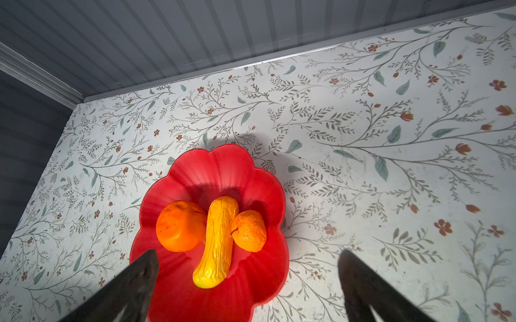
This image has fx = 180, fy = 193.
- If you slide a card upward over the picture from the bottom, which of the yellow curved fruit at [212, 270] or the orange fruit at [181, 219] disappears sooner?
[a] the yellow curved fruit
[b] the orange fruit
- a
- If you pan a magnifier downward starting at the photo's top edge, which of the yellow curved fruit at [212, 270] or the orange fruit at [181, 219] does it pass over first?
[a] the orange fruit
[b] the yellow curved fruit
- a
